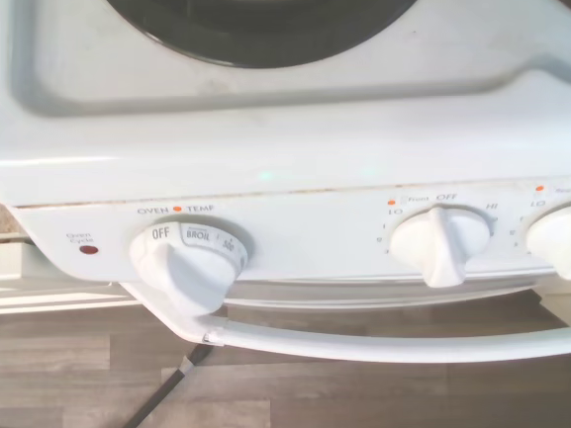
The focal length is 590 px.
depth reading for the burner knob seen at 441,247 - 28.7 cm.
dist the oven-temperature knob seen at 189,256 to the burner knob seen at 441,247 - 12.3 cm.
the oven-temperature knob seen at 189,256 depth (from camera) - 29.4 cm.
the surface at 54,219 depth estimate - 29.3 cm.
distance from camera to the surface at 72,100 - 27.2 cm.
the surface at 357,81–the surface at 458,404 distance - 104.2 cm.
